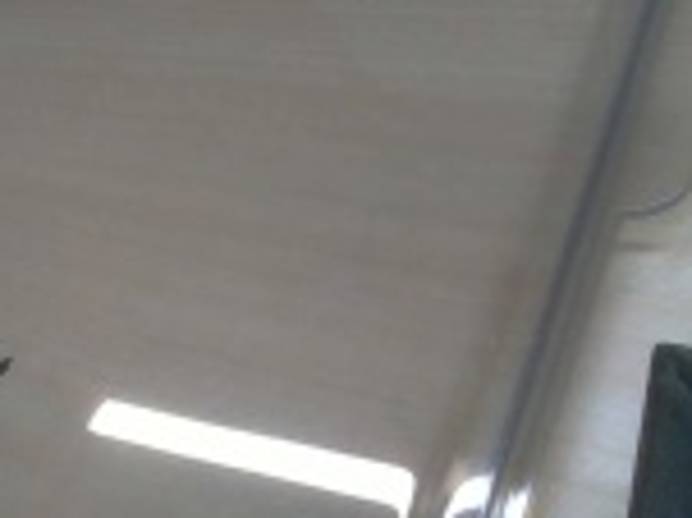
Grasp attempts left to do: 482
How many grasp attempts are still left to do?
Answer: There are 482 grasp attempts left to do.
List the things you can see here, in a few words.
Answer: Pale wood-look surface, dark seam, thin cable, light reflection, dark object
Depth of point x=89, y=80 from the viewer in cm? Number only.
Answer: 19.4
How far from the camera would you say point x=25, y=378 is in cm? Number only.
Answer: 15.9
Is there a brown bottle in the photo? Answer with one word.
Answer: No
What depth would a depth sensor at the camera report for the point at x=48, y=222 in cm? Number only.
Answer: 17.7
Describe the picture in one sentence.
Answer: A blurry close view shows a pale, wood-look surface with a bright strip of light near the bottom, a dark line running down the right side, and a dark object at the lower right edge.
